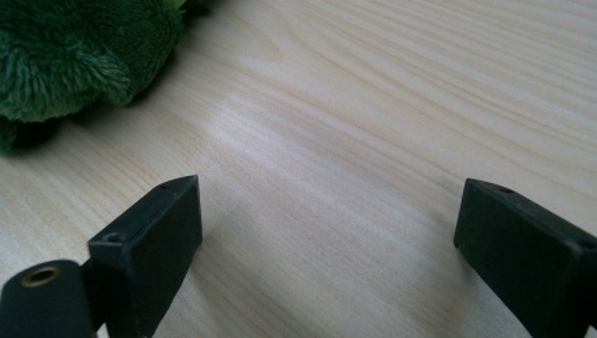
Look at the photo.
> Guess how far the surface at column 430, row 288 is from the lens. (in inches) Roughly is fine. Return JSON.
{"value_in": 4}
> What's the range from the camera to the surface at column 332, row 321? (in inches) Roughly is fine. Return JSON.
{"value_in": 4}
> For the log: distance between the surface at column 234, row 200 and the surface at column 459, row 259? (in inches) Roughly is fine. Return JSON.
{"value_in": 3}
